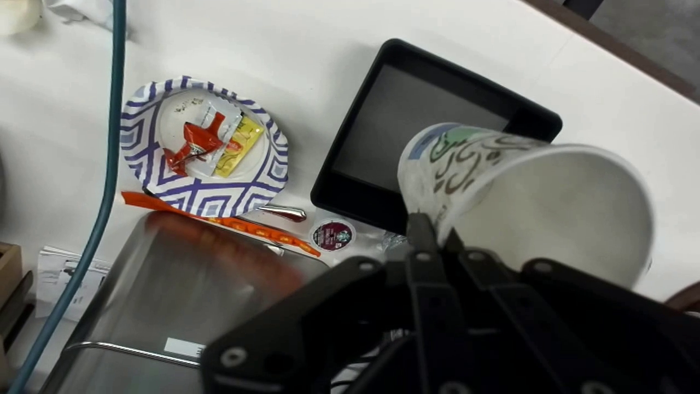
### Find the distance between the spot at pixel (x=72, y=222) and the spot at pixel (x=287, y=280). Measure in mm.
260 millimetres

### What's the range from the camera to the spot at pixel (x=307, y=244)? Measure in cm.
About 48.6 centimetres.

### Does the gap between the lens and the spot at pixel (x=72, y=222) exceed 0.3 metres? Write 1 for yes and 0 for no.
1

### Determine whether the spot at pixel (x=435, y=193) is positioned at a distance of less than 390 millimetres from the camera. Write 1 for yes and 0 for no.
1

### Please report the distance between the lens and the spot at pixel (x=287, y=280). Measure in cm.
46.9 centimetres from the camera.

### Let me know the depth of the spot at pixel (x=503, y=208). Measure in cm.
Around 24.5 centimetres.

